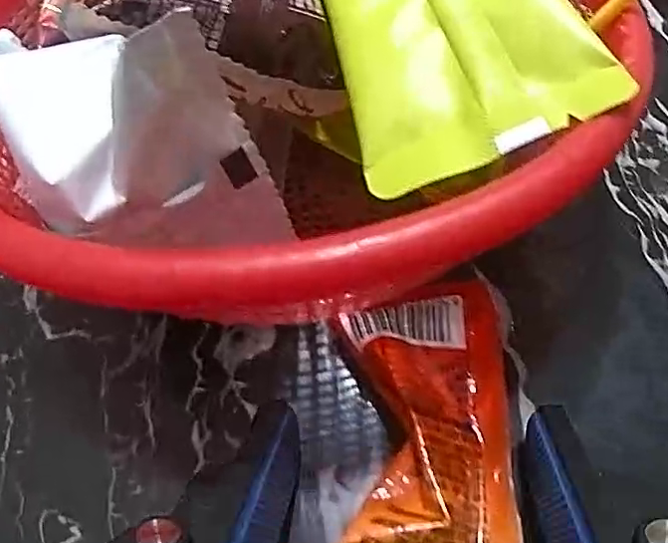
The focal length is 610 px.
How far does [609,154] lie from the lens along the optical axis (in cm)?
9.5

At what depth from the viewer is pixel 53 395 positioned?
0.450 feet

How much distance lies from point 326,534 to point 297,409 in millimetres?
29

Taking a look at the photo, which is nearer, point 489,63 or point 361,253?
point 361,253

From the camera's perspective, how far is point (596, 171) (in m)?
0.094

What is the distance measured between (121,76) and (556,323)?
11.1 cm

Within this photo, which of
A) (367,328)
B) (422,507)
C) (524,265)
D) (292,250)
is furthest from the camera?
(524,265)

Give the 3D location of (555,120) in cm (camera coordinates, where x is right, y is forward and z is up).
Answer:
(3.9, 10.1, 2.7)

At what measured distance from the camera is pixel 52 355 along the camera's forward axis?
0.470ft

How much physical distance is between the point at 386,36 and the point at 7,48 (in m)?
0.078

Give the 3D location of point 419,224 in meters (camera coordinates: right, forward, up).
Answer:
(0.012, 0.084, 0.007)

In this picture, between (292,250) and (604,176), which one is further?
(604,176)

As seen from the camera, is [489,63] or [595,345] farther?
[595,345]

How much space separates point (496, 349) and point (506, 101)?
0.176ft

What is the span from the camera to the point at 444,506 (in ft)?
0.340

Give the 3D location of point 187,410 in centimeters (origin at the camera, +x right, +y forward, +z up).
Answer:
(-3.4, 13.4, -3.1)

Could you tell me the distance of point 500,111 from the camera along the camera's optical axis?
0.105 meters

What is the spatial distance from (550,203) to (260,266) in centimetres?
4.5

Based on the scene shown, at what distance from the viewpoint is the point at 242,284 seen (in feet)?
0.271

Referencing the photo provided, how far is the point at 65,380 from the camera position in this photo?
13.9cm

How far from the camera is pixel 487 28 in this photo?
0.113 metres

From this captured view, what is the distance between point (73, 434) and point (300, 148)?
0.091 meters

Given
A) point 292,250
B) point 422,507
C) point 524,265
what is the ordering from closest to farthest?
point 292,250 → point 422,507 → point 524,265
